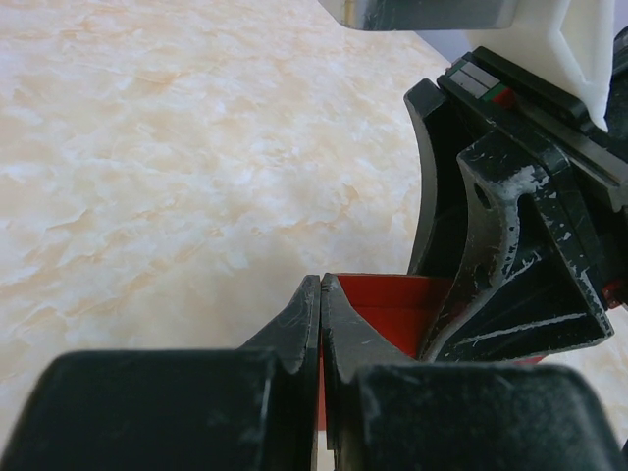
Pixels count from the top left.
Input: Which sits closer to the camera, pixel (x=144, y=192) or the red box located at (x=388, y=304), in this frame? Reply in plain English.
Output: In the comparison between pixel (x=144, y=192) and the red box located at (x=388, y=304), the closer to the camera is the red box located at (x=388, y=304).
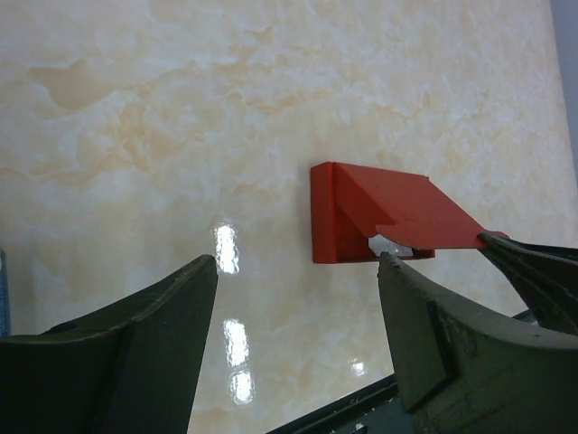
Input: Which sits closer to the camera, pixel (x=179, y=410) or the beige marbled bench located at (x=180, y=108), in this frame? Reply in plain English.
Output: In the comparison between pixel (x=179, y=410) and the beige marbled bench located at (x=180, y=108), the closer to the camera is pixel (x=179, y=410).
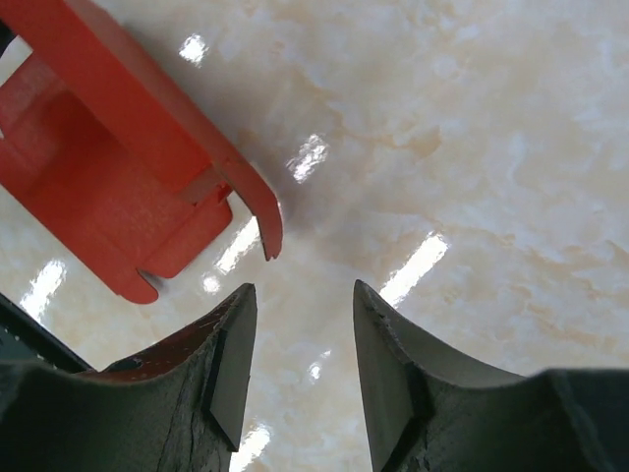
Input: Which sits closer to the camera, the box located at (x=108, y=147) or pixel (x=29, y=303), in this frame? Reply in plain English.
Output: In the comparison between the box located at (x=108, y=147) and pixel (x=29, y=303), the closer to the camera is the box located at (x=108, y=147).
